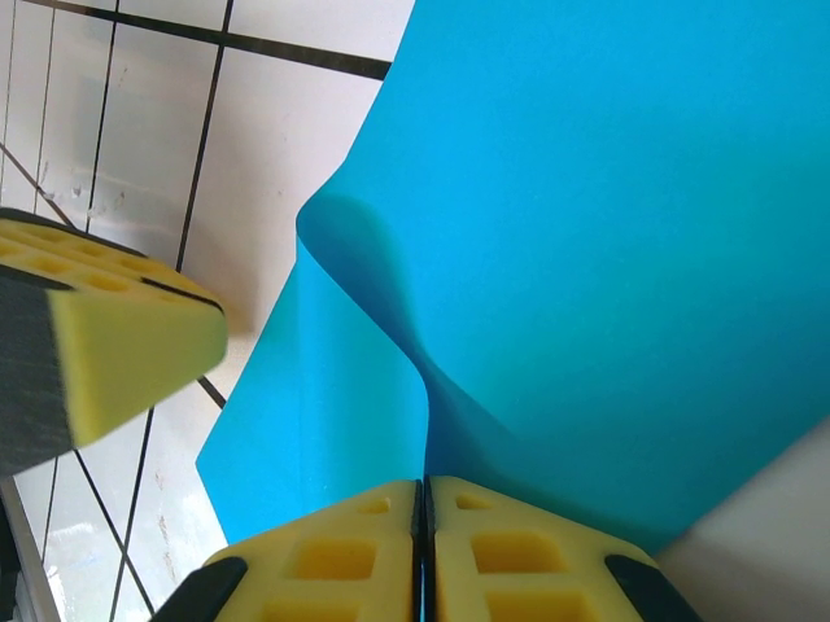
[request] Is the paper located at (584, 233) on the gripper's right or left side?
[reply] Right
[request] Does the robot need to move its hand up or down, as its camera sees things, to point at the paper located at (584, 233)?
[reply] Up
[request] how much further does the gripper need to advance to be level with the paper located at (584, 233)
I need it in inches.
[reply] Around 0.3 in
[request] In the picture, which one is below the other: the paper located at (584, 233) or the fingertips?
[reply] The fingertips
